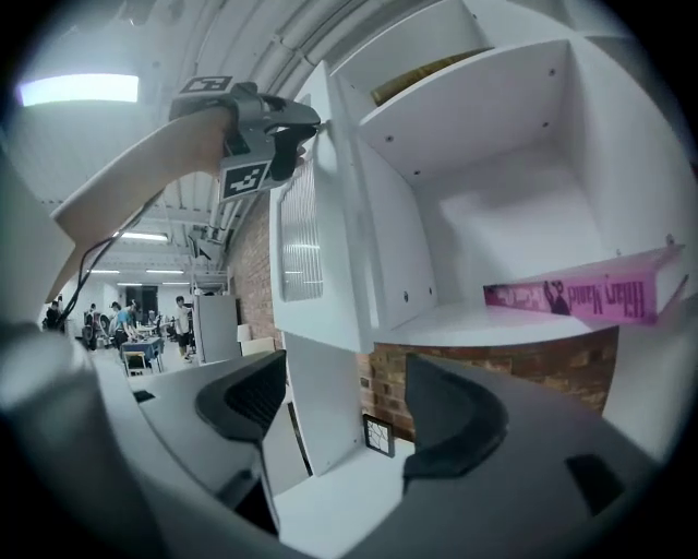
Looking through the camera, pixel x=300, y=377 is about 37.1 centimeters away.
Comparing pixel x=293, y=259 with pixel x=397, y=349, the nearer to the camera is pixel x=293, y=259.
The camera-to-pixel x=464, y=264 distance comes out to 31.4 centimeters.
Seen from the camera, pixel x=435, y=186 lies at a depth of 35.0 centimeters.
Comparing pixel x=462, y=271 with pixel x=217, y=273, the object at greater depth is pixel x=217, y=273.
